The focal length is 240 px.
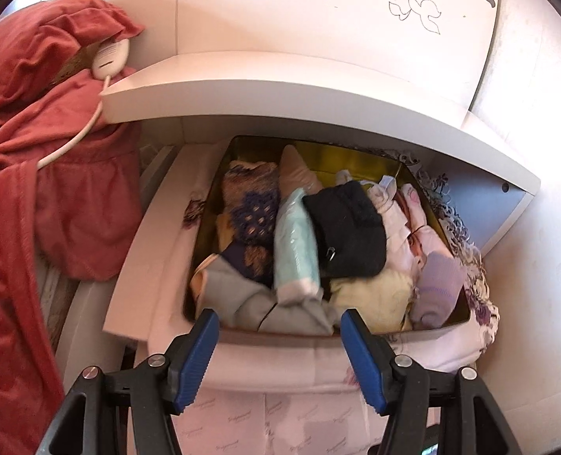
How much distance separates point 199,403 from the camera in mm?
244

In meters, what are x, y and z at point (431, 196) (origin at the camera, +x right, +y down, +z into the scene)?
(0.283, -0.062, 0.395)

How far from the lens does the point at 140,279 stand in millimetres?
236

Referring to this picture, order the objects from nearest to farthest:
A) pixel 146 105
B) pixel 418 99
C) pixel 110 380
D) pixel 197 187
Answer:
pixel 110 380
pixel 146 105
pixel 418 99
pixel 197 187

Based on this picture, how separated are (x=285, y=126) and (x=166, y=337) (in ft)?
1.225

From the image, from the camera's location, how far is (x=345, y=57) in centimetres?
31.8

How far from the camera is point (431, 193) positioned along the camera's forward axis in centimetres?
40.4

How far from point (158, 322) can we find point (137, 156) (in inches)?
8.62

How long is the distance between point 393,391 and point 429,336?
0.198m

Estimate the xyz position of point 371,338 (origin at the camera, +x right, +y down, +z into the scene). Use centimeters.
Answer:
(3.6, 4.3, 8.4)

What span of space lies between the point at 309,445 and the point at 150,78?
1.455ft

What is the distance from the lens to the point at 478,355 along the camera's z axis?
0.682 ft

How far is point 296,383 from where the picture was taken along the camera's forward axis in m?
0.194

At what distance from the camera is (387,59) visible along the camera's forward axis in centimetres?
31.0

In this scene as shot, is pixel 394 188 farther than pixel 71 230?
Yes

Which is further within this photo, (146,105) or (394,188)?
(394,188)

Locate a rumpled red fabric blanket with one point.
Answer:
(29, 139)

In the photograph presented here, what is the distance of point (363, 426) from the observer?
0.769 feet
